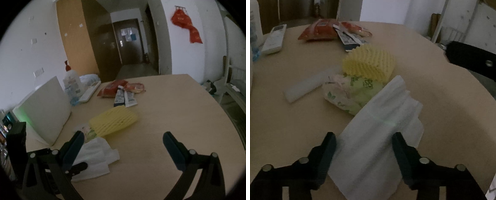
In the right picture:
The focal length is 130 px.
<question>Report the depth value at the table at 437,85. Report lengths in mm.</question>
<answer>235 millimetres</answer>
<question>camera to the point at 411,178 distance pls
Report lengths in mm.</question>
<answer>62 millimetres</answer>
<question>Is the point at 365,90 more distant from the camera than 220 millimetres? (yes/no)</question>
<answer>No</answer>
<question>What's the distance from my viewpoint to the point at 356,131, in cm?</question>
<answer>11.3 centimetres</answer>
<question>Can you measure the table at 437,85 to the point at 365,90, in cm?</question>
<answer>16.4 centimetres</answer>
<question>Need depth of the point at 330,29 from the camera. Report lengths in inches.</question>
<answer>9.9 inches</answer>
